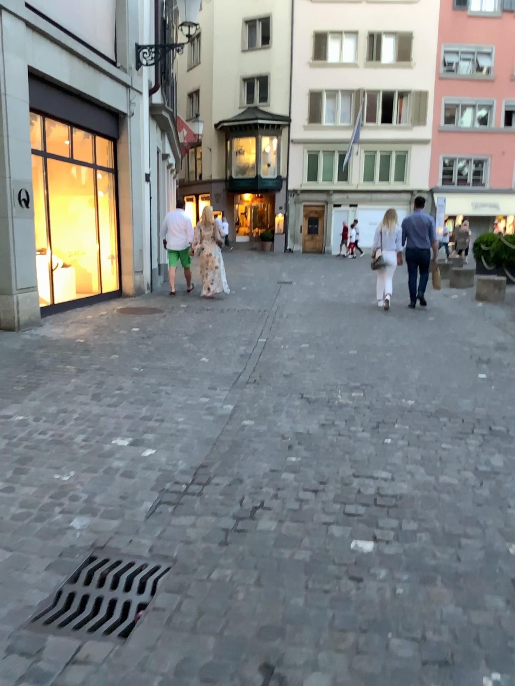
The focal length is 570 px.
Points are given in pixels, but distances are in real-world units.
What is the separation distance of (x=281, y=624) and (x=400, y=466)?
1.46 meters

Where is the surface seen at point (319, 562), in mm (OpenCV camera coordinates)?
(252, 911, 2277)

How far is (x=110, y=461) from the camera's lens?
3.25m

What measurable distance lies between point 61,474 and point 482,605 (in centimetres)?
213

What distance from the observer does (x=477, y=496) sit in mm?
2814

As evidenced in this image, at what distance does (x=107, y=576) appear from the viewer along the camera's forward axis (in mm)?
2246

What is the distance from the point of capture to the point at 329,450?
3.42m

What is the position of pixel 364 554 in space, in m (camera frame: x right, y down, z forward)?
(0.44, 0.90, 2.32)

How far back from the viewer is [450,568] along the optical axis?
2221 mm

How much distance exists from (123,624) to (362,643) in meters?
0.81

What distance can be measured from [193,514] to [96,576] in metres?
0.56

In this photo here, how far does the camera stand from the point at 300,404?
168 inches

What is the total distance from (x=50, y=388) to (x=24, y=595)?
2555 mm

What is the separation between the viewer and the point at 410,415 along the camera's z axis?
13.2 feet

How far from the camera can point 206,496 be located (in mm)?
2871

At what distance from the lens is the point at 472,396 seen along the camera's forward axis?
444 centimetres

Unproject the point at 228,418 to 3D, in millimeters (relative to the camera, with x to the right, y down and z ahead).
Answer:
(-200, 583, 4012)

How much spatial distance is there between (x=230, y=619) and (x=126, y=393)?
271 centimetres
